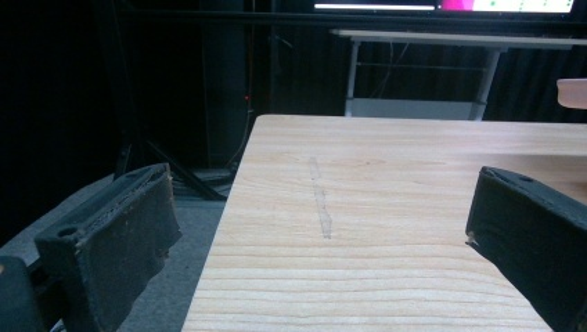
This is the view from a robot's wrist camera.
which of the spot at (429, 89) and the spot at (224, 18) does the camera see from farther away The spot at (429, 89).
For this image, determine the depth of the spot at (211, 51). 41.0 inches.
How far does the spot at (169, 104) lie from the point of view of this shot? 44.3 inches.
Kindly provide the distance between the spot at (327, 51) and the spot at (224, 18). 16.8 inches.
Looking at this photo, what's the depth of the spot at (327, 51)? 42.7 inches.
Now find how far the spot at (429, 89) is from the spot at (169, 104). 38.8 inches.
